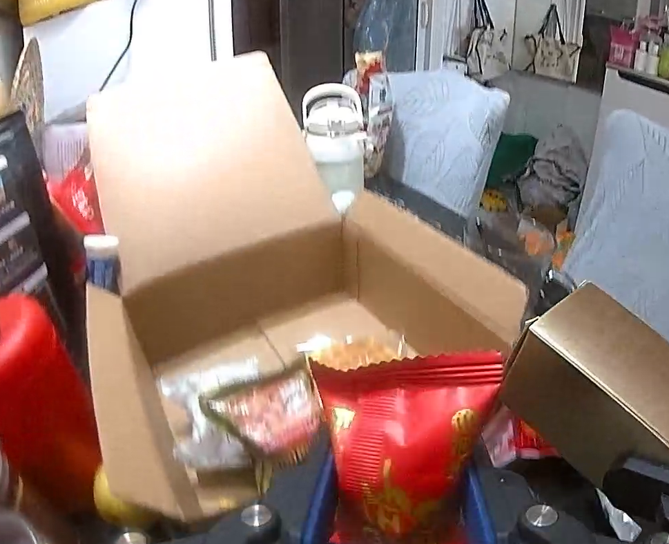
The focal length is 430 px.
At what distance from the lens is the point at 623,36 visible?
4.138ft

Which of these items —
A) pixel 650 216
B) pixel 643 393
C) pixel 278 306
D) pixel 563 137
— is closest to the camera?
pixel 643 393

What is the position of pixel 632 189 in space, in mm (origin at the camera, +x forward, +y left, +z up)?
(630, -537, 172)

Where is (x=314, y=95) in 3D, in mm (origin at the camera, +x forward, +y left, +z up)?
(658, 40, 292)

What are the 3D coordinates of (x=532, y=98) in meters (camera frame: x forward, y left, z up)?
(2.083, -1.078, 1.025)

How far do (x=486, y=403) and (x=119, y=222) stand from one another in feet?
1.230

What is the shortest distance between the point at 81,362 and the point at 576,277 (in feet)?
2.629

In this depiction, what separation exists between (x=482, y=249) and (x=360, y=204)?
13.1cm

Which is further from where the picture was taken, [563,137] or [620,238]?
[563,137]

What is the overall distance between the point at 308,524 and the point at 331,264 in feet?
1.264

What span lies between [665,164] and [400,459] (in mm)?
798

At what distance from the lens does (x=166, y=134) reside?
1.349ft

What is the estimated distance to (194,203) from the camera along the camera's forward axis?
39.4 cm

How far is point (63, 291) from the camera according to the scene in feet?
1.085

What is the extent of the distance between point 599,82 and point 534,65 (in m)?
0.449

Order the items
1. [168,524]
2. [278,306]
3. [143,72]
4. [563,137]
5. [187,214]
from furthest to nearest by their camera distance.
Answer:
[563,137], [143,72], [278,306], [187,214], [168,524]

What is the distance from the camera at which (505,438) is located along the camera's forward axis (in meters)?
0.290

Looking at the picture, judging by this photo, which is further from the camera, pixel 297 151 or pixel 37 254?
pixel 297 151

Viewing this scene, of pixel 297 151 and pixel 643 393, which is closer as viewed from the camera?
pixel 643 393

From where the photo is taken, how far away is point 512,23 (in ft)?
6.346

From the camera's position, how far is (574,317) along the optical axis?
0.118 meters

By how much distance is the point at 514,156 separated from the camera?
6.784 ft

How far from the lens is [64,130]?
0.456 meters
